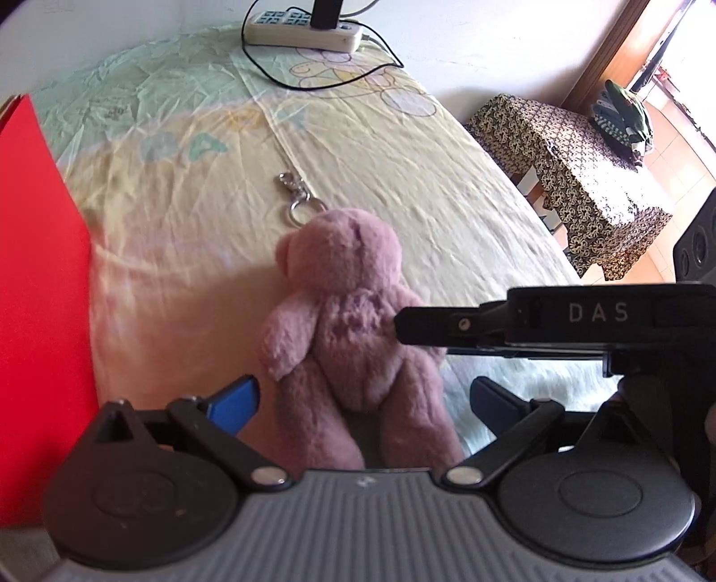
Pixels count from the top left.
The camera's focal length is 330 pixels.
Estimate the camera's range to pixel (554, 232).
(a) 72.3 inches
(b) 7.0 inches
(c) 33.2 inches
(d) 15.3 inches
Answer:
(c)
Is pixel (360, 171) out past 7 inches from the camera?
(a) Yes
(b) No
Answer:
(a)
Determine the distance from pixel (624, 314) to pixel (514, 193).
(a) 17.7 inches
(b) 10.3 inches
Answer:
(b)
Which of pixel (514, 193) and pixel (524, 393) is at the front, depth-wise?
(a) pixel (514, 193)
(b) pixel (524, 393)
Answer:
(b)
